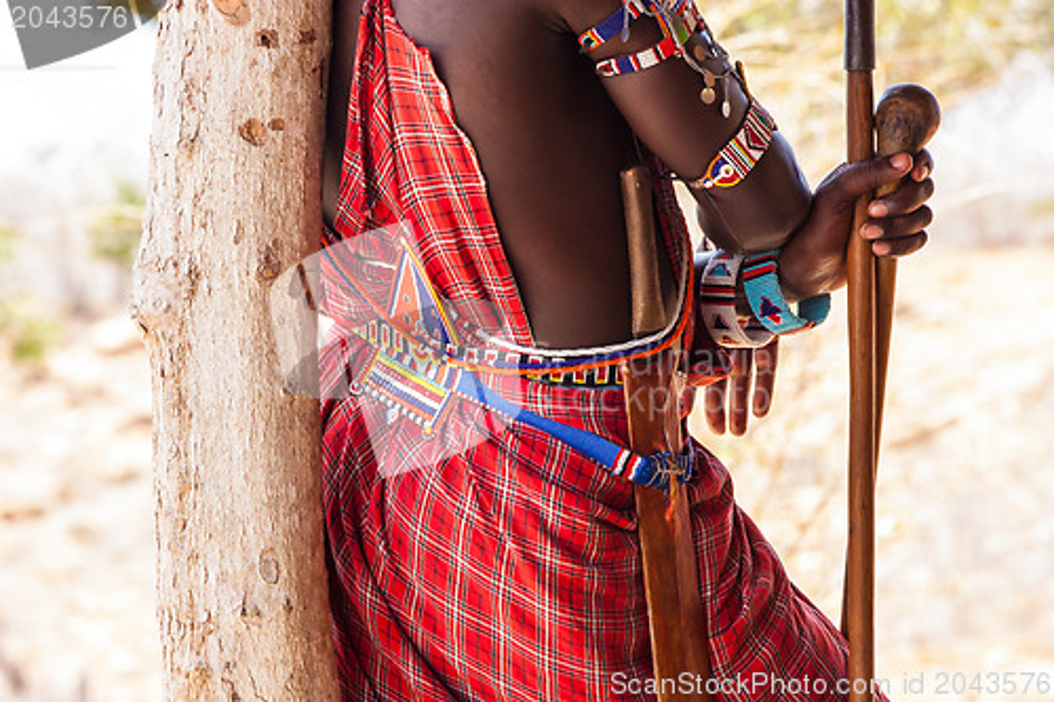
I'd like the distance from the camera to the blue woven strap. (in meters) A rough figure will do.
~1.2 meters
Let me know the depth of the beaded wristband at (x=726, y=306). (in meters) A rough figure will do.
~1.3 meters
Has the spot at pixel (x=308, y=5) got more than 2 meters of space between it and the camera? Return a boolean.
false
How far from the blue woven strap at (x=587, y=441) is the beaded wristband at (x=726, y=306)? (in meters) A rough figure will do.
~0.2 meters
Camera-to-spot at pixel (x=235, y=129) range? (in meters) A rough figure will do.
~1.2 meters
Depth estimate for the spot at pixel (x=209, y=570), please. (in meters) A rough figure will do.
~1.2 meters
